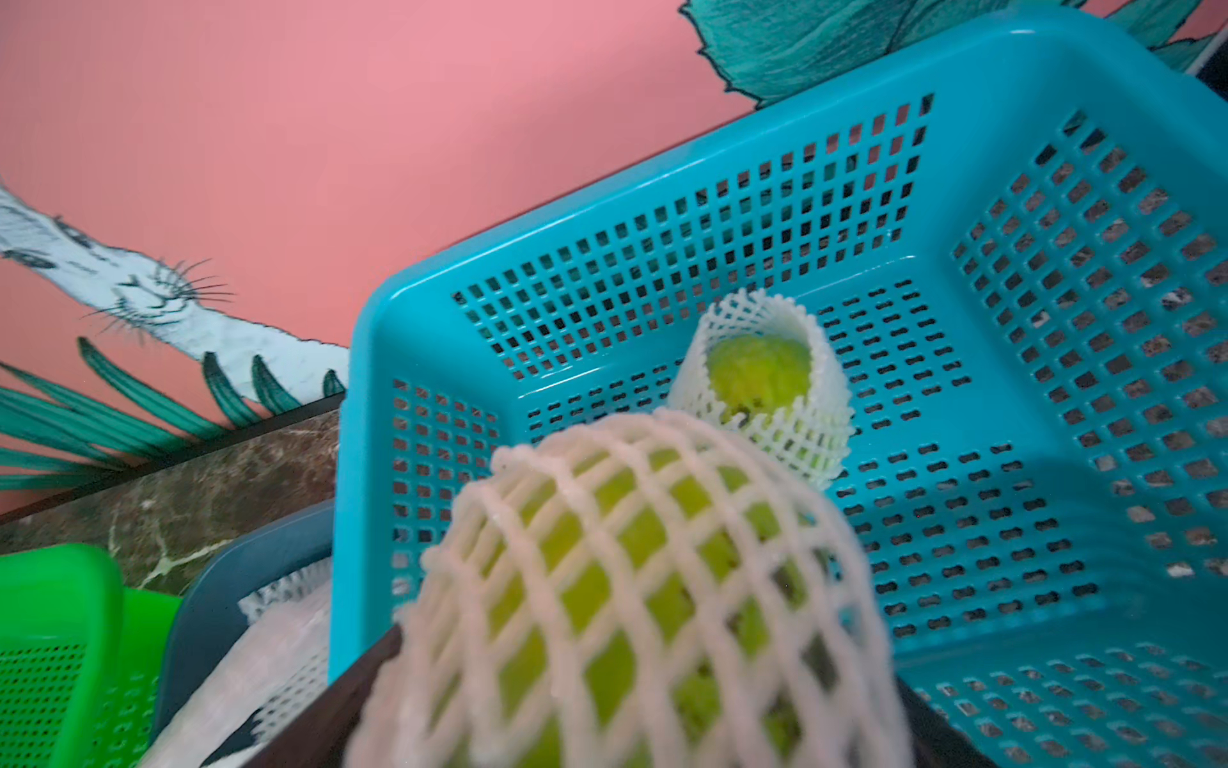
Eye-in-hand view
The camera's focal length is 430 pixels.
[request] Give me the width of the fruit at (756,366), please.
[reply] 3.9 centimetres
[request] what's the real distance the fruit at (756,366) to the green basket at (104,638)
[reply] 34.8 centimetres
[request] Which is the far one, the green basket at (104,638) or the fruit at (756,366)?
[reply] the green basket
